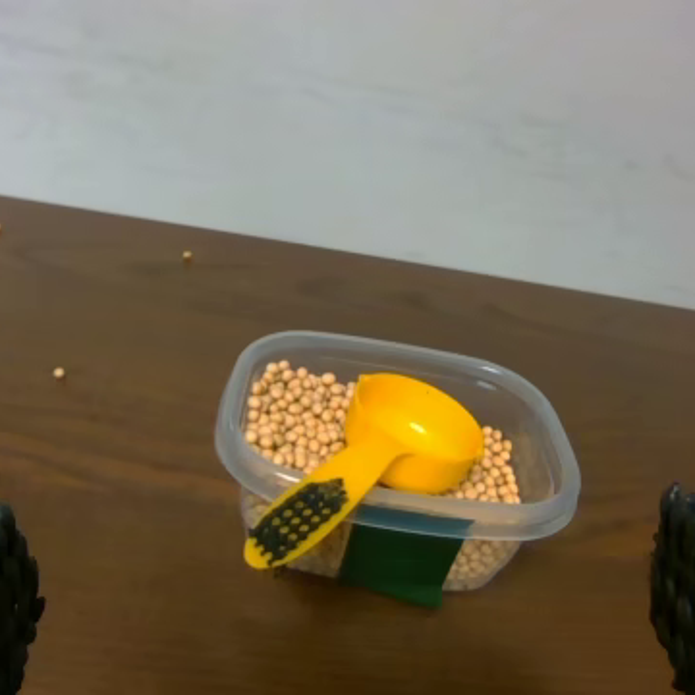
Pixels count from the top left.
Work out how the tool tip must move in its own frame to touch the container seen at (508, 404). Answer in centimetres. right: 9.3cm, down: 9.3cm and forward: 21.3cm
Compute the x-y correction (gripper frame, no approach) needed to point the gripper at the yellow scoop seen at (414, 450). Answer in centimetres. right: 3.5cm and down: 8.0cm
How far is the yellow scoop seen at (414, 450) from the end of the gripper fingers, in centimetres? 17.4cm
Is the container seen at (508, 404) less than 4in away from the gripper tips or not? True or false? false
